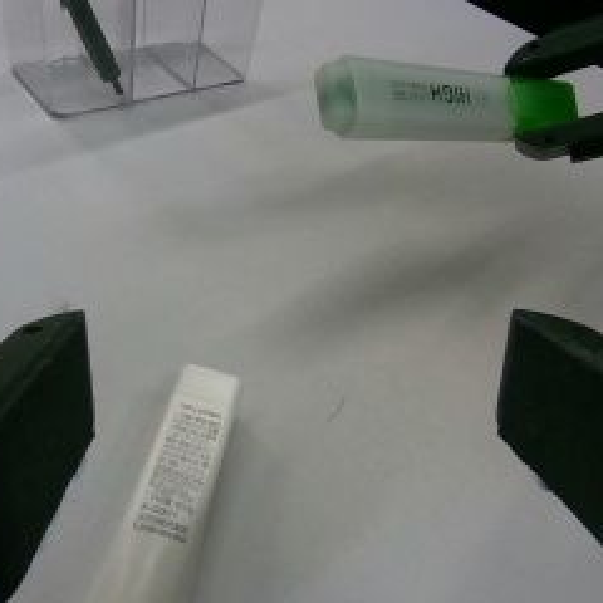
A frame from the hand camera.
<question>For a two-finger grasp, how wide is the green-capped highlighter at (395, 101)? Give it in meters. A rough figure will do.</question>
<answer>About 0.02 meters.</answer>
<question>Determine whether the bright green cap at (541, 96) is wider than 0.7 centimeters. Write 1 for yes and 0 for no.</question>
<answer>1</answer>
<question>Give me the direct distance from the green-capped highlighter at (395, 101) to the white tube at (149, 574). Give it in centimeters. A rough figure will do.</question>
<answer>About 16 centimeters.</answer>
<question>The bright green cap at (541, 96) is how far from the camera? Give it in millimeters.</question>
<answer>About 206 millimeters.</answer>
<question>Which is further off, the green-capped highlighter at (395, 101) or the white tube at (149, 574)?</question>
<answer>The green-capped highlighter.</answer>
